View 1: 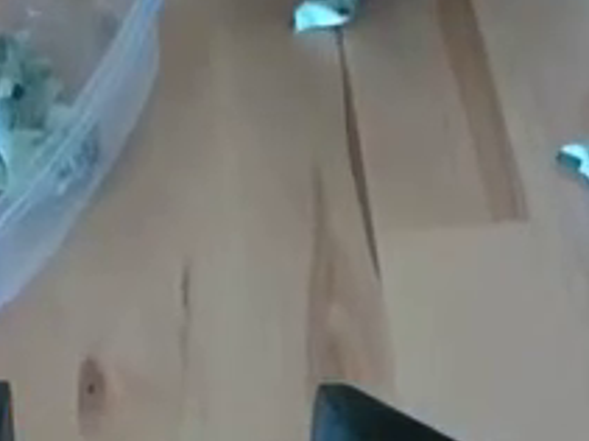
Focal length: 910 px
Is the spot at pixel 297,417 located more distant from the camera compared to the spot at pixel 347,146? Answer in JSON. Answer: {"estimate": false}
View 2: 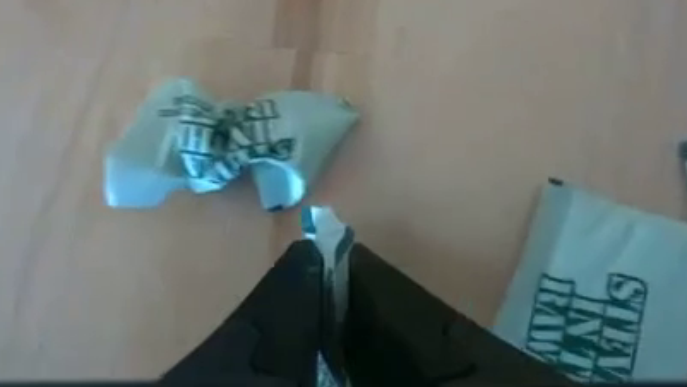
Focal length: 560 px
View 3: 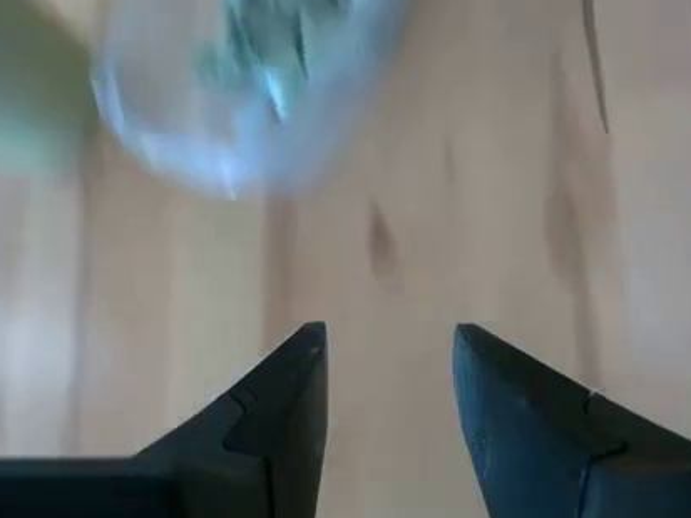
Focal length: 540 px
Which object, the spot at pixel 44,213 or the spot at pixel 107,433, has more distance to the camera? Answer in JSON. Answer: {"estimate": "spot at pixel 44,213"}
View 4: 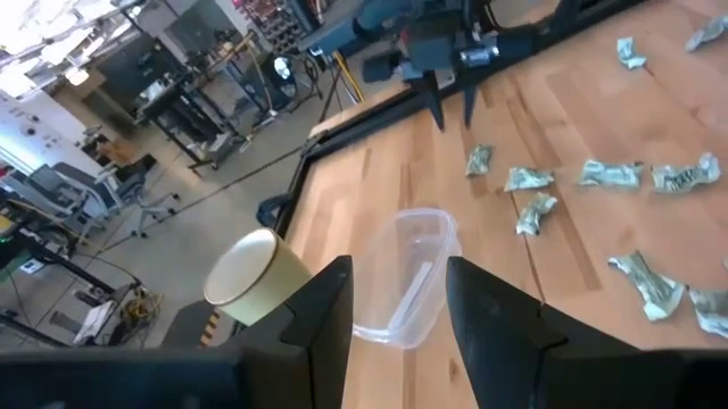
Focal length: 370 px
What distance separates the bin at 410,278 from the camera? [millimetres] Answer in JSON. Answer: {"estimate_mm": 396}
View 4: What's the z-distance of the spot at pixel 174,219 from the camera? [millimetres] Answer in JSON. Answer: {"estimate_mm": 3765}
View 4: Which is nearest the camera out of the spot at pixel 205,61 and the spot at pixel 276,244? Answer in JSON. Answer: {"estimate": "spot at pixel 276,244"}
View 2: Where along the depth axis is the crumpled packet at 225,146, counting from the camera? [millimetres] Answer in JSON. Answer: {"estimate_mm": 108}
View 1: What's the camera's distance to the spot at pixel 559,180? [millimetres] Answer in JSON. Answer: {"estimate_mm": 286}
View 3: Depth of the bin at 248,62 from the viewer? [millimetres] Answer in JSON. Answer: {"estimate_mm": 213}
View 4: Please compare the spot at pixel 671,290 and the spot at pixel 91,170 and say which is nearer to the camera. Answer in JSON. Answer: {"estimate": "spot at pixel 671,290"}
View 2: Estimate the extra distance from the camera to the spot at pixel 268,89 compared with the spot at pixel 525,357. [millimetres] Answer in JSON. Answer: {"estimate_mm": 53}
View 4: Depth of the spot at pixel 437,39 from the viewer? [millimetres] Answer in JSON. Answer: {"estimate_mm": 327}
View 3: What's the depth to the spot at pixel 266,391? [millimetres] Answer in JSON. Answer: {"estimate_mm": 75}
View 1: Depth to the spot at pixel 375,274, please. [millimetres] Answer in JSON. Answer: {"estimate_mm": 271}
